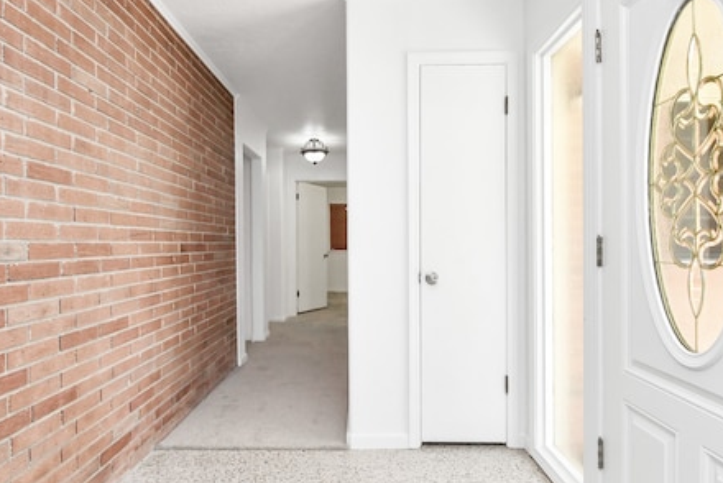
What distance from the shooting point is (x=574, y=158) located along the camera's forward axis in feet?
7.47

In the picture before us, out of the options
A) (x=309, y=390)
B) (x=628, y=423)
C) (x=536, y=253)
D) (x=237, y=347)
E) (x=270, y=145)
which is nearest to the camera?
(x=628, y=423)

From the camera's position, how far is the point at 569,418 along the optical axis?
7.74 feet

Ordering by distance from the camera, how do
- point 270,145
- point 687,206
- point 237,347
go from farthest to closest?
1. point 270,145
2. point 237,347
3. point 687,206

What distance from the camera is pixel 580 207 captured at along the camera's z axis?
2209 mm

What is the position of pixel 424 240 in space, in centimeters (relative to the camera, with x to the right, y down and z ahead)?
(34, -1, 266)

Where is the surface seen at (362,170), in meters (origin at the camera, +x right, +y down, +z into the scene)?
(0.00, -0.40, 2.66)

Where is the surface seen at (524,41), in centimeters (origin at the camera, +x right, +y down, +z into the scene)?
(88, -108, 262)

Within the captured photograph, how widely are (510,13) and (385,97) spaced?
2.68ft

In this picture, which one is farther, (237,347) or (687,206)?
(237,347)

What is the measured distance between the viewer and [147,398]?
2.59m

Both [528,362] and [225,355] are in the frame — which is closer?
[528,362]

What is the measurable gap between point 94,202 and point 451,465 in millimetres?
2104

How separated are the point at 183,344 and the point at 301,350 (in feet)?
7.02

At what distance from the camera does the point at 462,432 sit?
268 cm

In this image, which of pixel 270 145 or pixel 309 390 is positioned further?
pixel 270 145

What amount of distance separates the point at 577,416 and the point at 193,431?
7.00ft

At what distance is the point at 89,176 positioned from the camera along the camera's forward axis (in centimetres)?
202

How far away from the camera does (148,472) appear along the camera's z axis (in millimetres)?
2379

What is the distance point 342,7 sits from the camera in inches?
112

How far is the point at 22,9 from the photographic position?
161cm

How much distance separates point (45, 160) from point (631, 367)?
219cm

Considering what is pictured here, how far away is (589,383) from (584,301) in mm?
317
